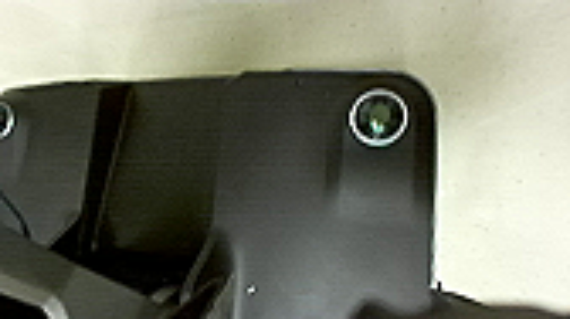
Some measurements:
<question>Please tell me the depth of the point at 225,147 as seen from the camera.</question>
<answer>0.345 metres or so.</answer>
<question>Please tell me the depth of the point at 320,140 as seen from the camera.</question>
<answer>0.318 metres or so.</answer>
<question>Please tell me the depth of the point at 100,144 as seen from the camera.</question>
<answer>0.421 metres or so.</answer>
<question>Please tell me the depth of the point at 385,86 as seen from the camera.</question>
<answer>0.303 metres or so.</answer>
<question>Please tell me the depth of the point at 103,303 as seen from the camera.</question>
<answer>0.228 metres or so.</answer>
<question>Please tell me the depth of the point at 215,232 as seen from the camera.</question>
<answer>0.335 metres or so.</answer>
